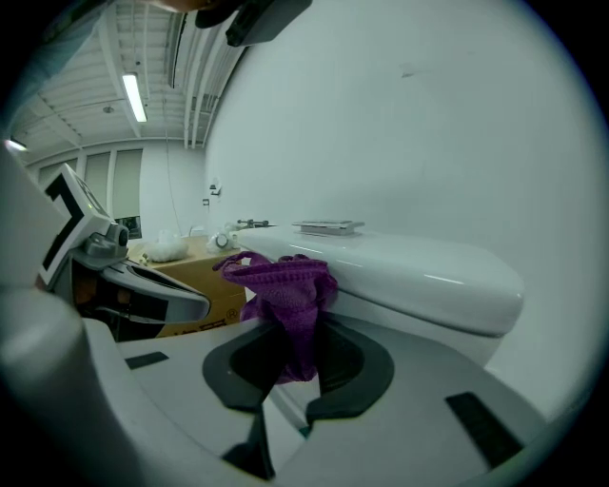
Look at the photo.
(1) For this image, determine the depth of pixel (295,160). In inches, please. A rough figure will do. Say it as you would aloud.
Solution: eighteen inches
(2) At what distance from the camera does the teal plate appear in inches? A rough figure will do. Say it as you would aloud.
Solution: not in view
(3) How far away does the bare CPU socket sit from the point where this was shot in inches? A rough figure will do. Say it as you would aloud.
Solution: can't see any bare CPU socket
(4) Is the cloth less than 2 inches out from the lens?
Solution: nope
